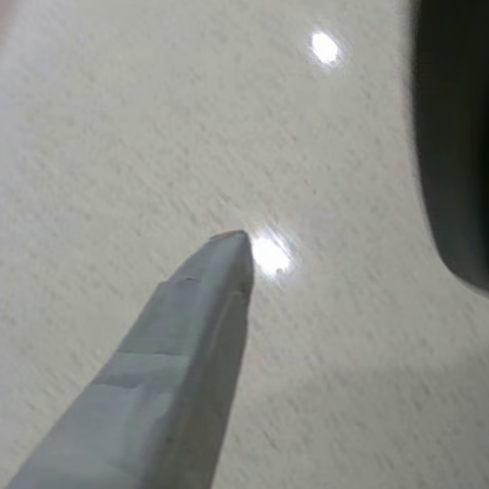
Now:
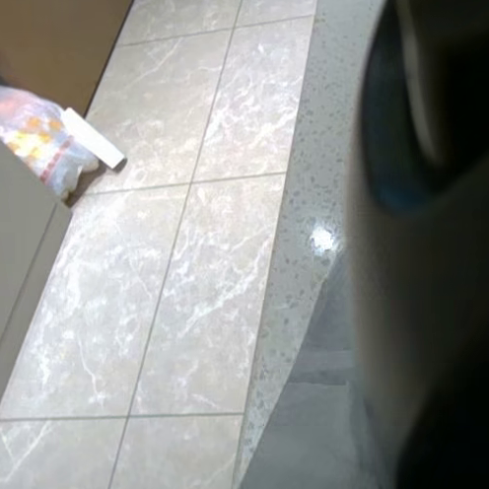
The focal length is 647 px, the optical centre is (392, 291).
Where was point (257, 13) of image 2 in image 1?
out of view
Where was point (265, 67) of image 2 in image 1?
out of view
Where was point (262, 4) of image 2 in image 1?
out of view
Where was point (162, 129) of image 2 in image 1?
out of view
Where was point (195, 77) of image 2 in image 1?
out of view
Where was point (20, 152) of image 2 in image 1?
out of view
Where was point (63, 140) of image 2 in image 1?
out of view
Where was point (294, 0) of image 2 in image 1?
out of view
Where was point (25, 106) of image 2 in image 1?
out of view
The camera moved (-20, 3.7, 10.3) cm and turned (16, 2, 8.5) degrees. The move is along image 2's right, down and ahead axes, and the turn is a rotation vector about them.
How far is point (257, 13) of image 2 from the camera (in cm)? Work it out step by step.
Match in image 1: out of view, so can't triangulate
Depth by eye ≈ 206.8 cm
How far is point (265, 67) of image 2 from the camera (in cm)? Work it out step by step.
Match in image 1: out of view, so can't triangulate
Depth by eye ≈ 190.4 cm
